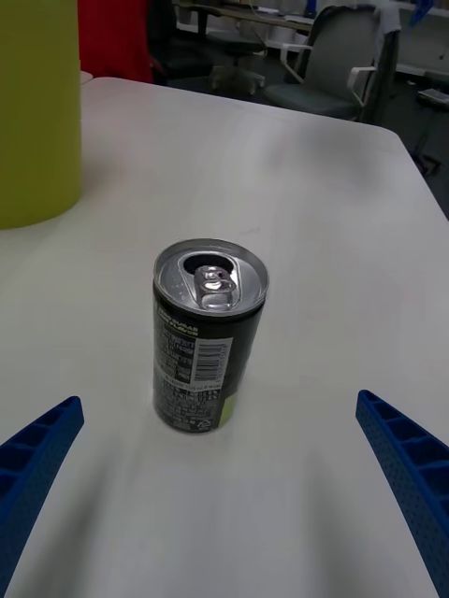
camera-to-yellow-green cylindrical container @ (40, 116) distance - 29.4 centimetres
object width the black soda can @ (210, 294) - 4.6 centimetres
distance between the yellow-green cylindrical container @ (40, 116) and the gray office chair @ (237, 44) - 336.5 centimetres
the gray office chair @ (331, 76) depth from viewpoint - 232.6 centimetres
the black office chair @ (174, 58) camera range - 210.7 centimetres
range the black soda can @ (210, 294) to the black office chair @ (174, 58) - 242.0 centimetres
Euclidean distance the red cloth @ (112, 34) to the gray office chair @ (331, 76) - 204.8 centimetres
